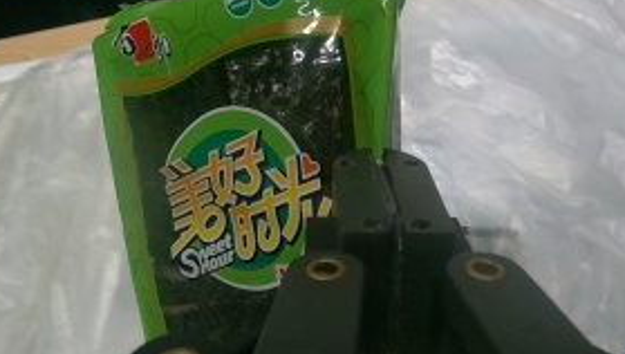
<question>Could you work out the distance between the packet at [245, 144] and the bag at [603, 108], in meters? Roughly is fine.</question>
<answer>Approx. 0.14 m</answer>
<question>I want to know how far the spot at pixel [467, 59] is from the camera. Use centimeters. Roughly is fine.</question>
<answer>Approx. 23 cm</answer>
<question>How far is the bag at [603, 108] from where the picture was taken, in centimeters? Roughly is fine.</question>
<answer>Approx. 18 cm</answer>
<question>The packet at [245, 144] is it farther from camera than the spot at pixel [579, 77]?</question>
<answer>No</answer>
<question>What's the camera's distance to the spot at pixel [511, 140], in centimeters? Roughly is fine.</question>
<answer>Approx. 21 cm</answer>
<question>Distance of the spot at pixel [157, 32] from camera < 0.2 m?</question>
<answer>Yes</answer>
